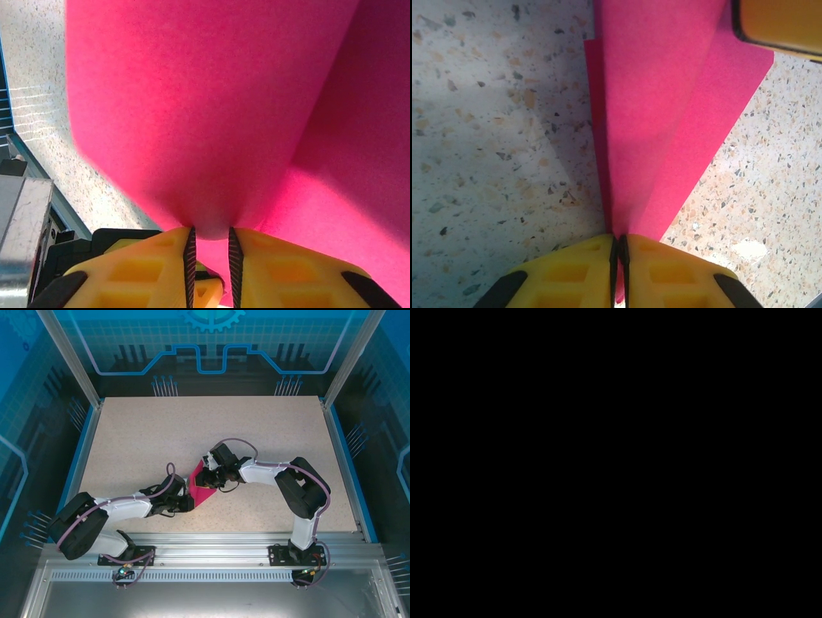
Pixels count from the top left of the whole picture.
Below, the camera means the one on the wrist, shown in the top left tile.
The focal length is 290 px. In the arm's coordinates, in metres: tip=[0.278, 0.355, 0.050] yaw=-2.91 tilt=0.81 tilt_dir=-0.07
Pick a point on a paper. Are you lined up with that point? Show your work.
Paper: pixel (214, 86)
Going straight down, the gripper lands at: (234, 227)
Offset right in the image ≈ -0.003 m
Offset up in the image ≈ 0.049 m
Image right, in the arm's axes = (cos(yaw), sin(yaw)) = (cos(-2.91), sin(-2.91)) = (-0.973, -0.230)
Image up, in the arm's axes = (-sin(yaw), cos(yaw)) = (0.230, -0.973)
Move = offset right × image right + offset up × image up = -0.003 × (-0.973, -0.230) + 0.049 × (0.230, -0.973) = (0.014, -0.047) m
Goal = tip + move = (0.278, 0.355) + (0.014, -0.047) = (0.292, 0.308) m
Distance to move = √(0.014² + (-0.047)²) = 0.049 m
Lined up (within 0.02 m)? 0.049 ≥ 0.02, so no
